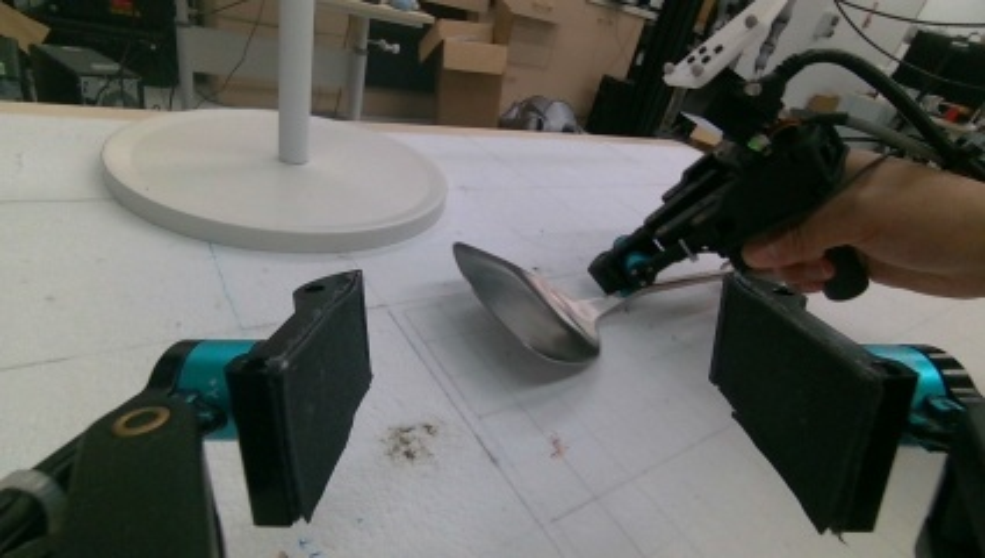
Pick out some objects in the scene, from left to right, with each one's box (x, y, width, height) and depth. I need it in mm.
white round stand base: [102, 109, 346, 142]; 299 mm
brown cardboard box: [418, 19, 88, 109]; 2210 mm

